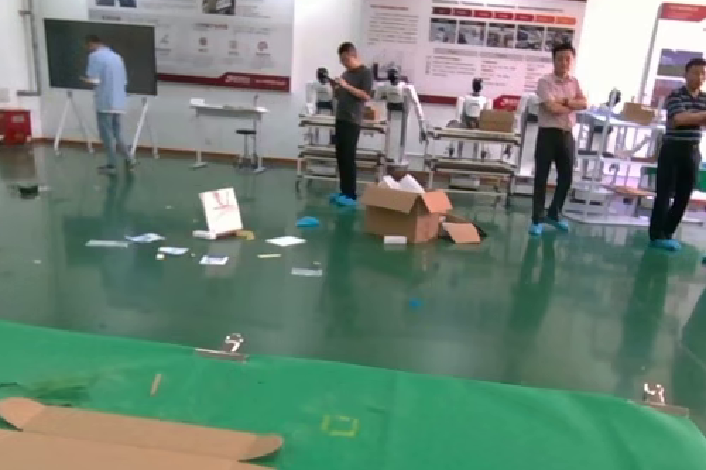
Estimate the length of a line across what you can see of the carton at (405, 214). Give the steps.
Actual size ≈ 57.5 cm
Edges: (366, 211), (439, 217)
Size in the image = sqrt((439 - 366)^2 + (217 - 211)^2) = 73 px
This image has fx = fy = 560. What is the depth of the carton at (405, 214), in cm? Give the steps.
Distance from the camera = focal length * actual size / size in the image = 560 * 57.5 / 73 = 441.1 cm
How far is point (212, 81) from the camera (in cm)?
565.8
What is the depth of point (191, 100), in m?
5.743
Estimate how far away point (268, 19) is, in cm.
538.8
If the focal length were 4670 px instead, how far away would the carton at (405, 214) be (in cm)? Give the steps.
Distance from the camera = focal length * actual size / size in the image = 4670 * 57.5 / 73 = 3678.4 cm
